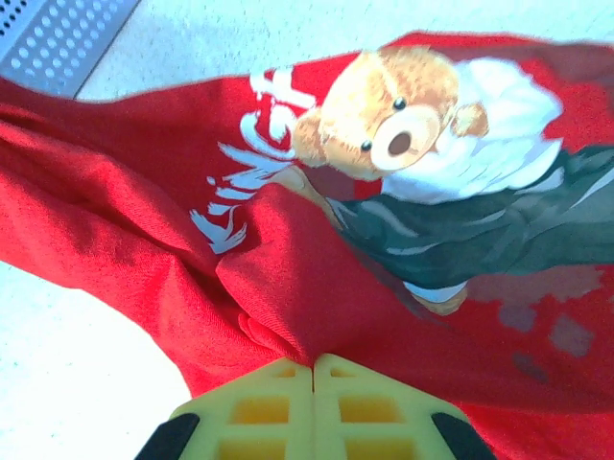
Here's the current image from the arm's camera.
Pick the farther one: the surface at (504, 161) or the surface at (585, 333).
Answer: The surface at (504, 161)
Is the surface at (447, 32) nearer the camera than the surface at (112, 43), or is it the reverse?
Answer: The surface at (447, 32)
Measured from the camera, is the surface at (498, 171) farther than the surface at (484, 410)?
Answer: Yep
